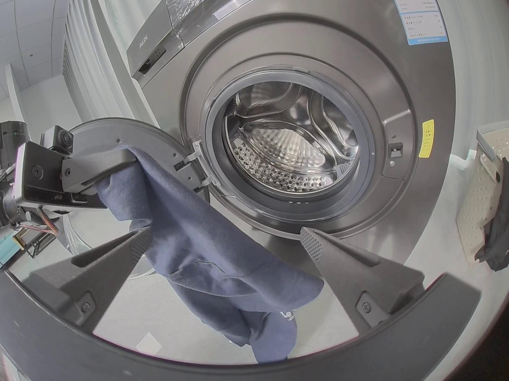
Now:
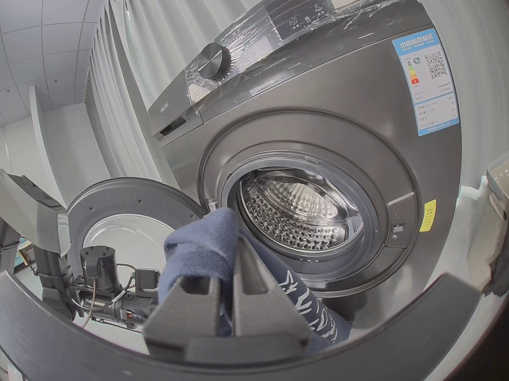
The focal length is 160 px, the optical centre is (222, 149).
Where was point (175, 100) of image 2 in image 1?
[154, 31]
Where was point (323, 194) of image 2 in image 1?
[310, 141]
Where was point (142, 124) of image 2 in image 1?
[123, 85]
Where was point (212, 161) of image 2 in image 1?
[194, 91]
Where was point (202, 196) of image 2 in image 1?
[186, 136]
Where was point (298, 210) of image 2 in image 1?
[285, 160]
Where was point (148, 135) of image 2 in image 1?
[130, 96]
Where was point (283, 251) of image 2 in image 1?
[273, 194]
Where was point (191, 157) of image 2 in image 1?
[172, 92]
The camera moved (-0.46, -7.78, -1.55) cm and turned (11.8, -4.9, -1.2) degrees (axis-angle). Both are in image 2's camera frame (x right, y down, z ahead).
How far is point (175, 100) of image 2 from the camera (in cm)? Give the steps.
In image 1: (154, 31)
Lens distortion: too large to triangulate
Depth ≈ 33.3 cm
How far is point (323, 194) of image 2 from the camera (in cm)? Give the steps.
In image 1: (310, 141)
Lens distortion: too large to triangulate
Depth ≈ 48.9 cm
